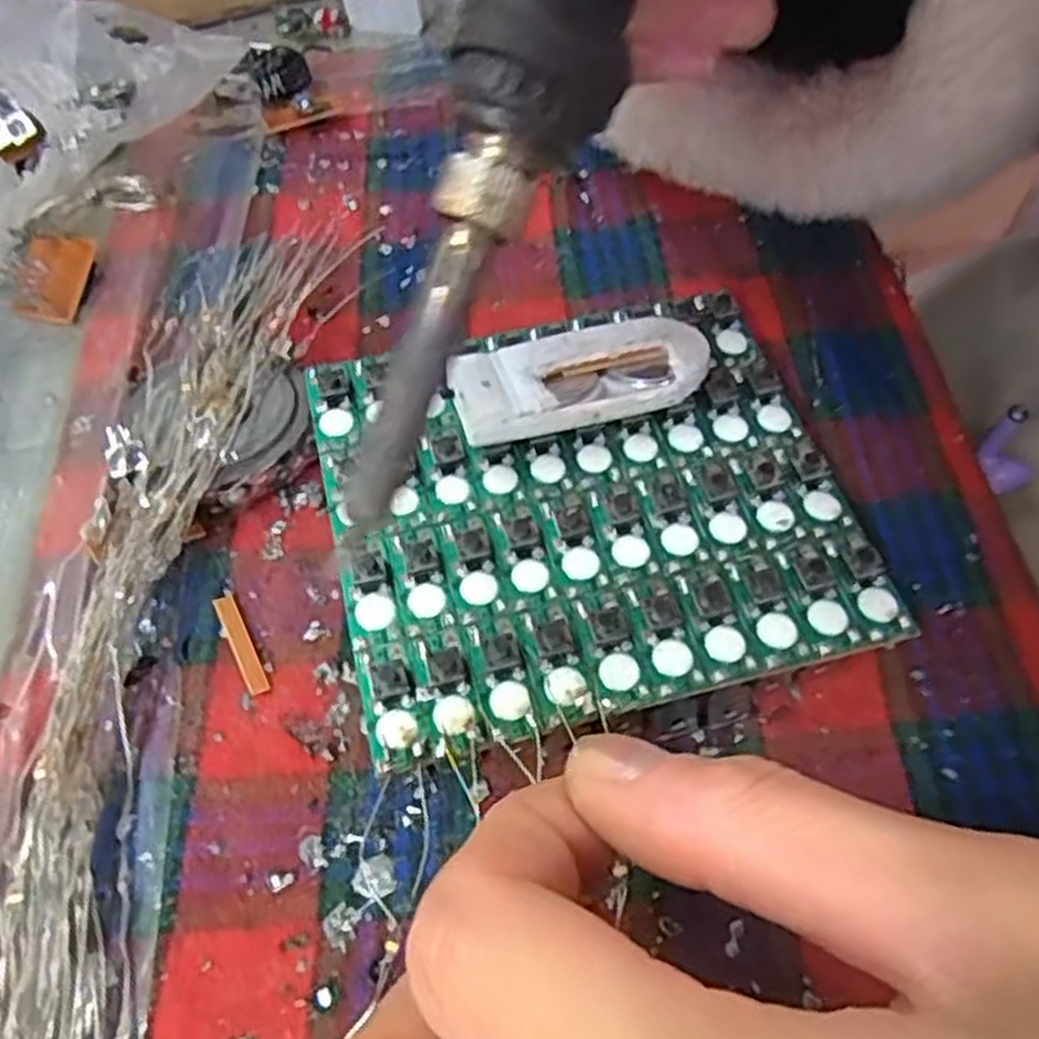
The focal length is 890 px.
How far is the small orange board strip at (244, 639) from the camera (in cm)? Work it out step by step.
Opposite edges: (219, 597), (261, 695)
Actual span ≈ 2.0 cm
Apparent span = sqrt((261 - 219)^2 + (695 - 597)^2) = 107 px
Distance = focal length * actual span / apparent span = 890 * 2.0 / 107 = 16.6 cm
